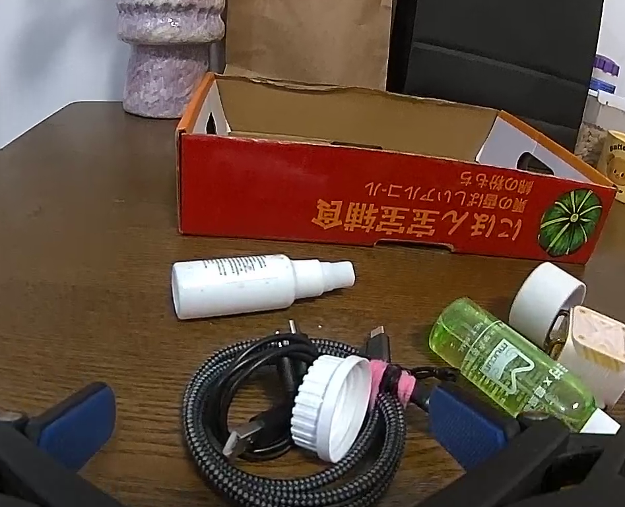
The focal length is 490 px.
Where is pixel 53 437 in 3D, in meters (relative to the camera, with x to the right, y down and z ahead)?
(-0.058, 0.042, 0.095)

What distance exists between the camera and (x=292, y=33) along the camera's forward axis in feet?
1.847

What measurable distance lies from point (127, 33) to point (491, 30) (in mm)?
428

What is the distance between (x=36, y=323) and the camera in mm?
223

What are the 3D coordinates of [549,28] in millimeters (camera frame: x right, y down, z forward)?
(301, -281, 519)

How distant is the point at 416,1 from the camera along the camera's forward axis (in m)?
0.510

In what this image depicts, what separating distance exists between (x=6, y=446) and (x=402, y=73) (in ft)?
1.889

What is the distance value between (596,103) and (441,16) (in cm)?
25.4

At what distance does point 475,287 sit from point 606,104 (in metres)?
0.452

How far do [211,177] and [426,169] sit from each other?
0.447 ft

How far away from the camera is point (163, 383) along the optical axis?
20.5 centimetres

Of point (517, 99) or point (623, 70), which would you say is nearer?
point (517, 99)

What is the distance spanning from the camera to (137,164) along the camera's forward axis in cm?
42.3

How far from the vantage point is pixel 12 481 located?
0.224ft

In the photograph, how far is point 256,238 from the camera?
327 mm

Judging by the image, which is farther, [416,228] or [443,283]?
[416,228]

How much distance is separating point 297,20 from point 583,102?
0.387m

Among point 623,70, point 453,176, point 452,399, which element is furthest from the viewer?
point 623,70

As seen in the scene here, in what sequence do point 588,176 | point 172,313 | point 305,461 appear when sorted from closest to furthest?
point 305,461, point 172,313, point 588,176

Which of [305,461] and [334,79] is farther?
[334,79]

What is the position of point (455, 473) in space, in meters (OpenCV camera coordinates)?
(0.060, 0.089, 0.181)

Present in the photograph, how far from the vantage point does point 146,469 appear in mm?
164

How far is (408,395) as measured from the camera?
19.7 centimetres
